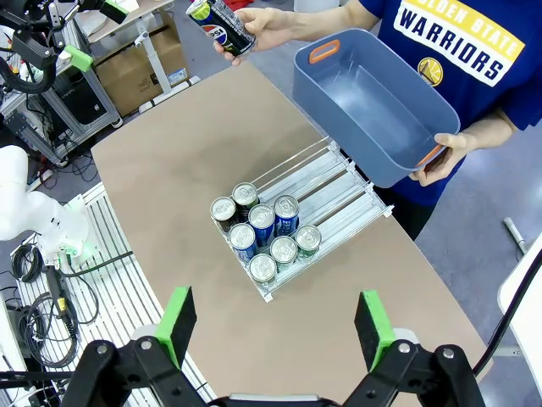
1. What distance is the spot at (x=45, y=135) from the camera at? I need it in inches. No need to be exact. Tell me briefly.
From where the picture was taken, the spot at (x=45, y=135) is about 66 inches away.
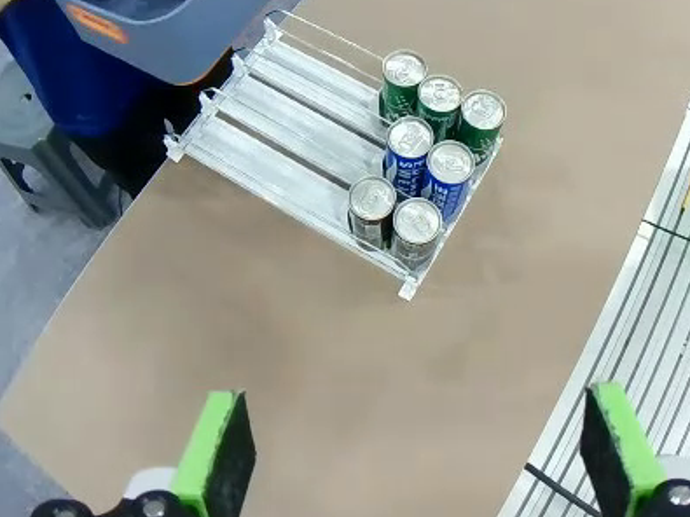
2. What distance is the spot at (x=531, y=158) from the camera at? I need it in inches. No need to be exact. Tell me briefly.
From where the picture was taken, the spot at (x=531, y=158) is about 32 inches away.
